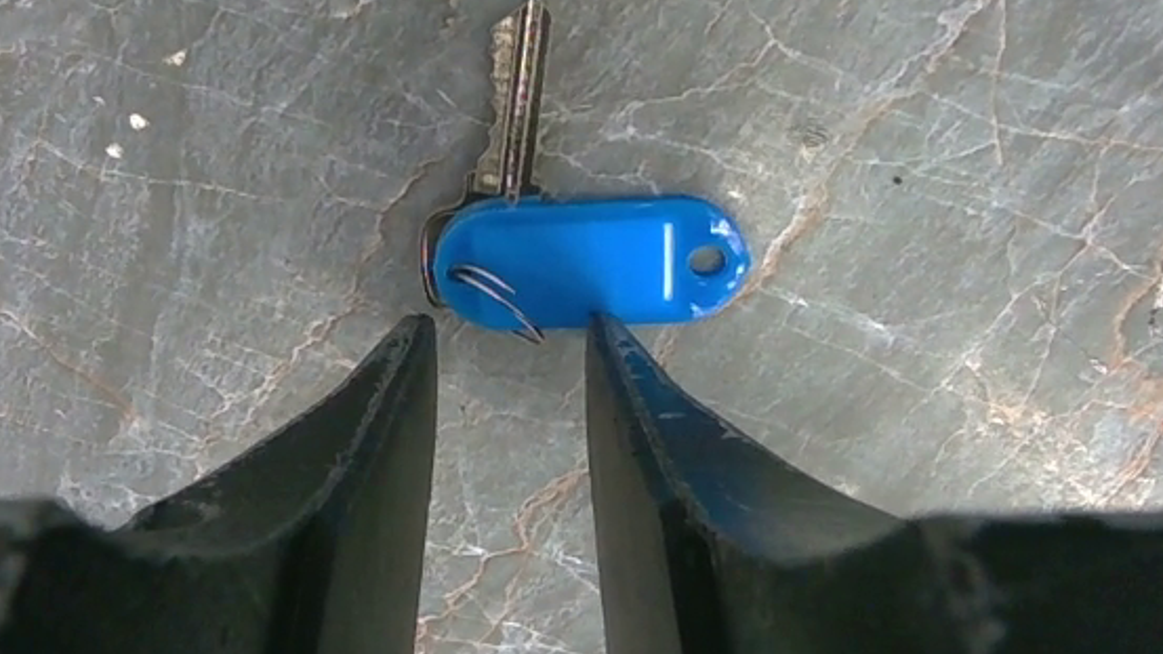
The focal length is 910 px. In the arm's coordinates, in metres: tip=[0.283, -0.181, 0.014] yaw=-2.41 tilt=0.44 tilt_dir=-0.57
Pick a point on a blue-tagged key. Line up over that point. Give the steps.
Blue-tagged key: at (539, 263)
Going straight down, the gripper lands at: (507, 333)
Error right in the picture ≈ 0.006 m
Error up in the picture ≈ 0.014 m
Picture right, in the arm's axes = (cos(yaw), sin(yaw)) = (cos(-2.41), sin(-2.41)) = (-0.744, -0.668)
Picture up, in the arm's axes = (-sin(yaw), cos(yaw)) = (0.668, -0.744)
Move = error right × picture right + error up × picture up = 0.006 × (-0.744, -0.668) + 0.014 × (0.668, -0.744) = (0.005, -0.014) m
Goal = tip + move = (0.283, -0.181) + (0.005, -0.014) = (0.288, -0.195) m
Length of the move = √(0.005² + (-0.014)²) = 0.015 m
Already lined up (within 0.02 m)? 0.015 < 0.02, so yes
